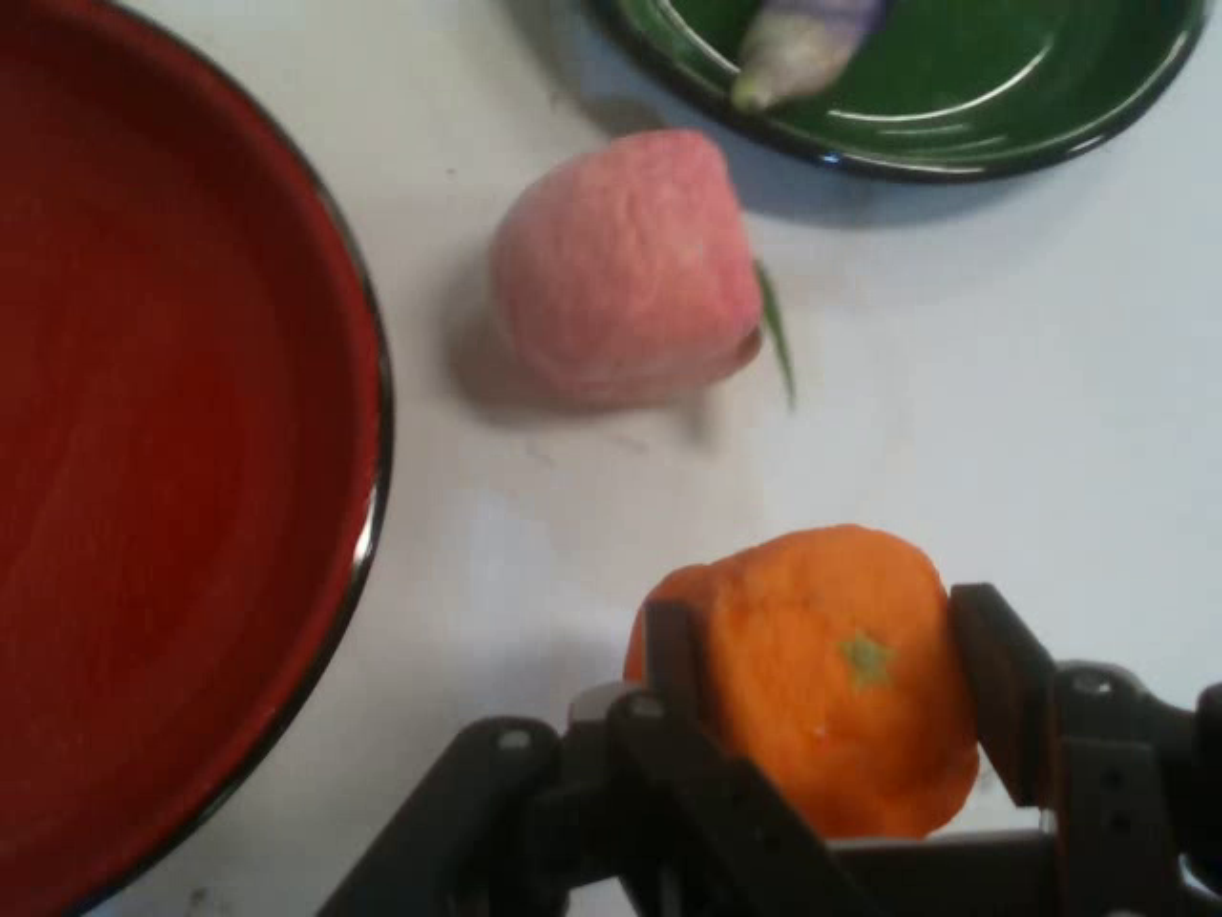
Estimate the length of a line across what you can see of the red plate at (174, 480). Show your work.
Actual span ≈ 18.1 cm
Edges: (196, 54), (196, 828)
Span in pixels = 828 - 54 = 774 px
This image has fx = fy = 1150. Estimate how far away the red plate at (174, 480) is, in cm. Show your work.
Distance from the camera = focal length · actual span / span in pixels = 1150 · 18.1 / 774 = 26.9 cm
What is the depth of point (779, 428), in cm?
32.9
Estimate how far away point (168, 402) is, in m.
0.294
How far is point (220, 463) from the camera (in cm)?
29.2
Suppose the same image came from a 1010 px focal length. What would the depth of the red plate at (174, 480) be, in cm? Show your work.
Distance from the camera = focal length · actual span / span in pixels = 1010 · 18.1 / 774 = 23.6 cm
